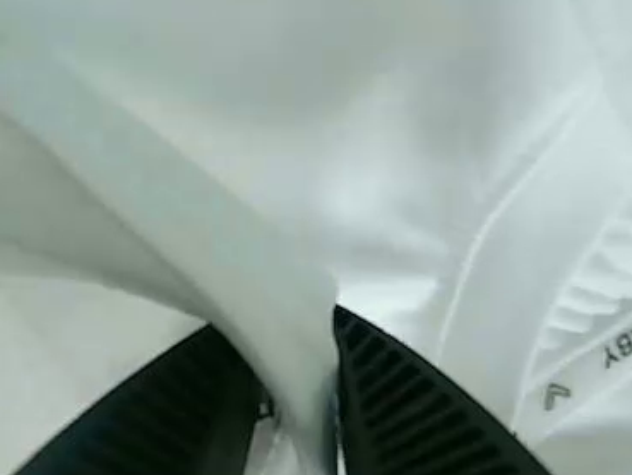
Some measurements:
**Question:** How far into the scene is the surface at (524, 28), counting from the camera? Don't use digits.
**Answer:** six inches

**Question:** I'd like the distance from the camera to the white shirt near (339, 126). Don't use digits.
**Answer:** six inches

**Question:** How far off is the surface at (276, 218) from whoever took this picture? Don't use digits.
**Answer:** six inches

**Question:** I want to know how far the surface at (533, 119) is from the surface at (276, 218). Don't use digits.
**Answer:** two inches

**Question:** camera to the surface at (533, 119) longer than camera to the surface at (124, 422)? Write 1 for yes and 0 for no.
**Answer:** 1

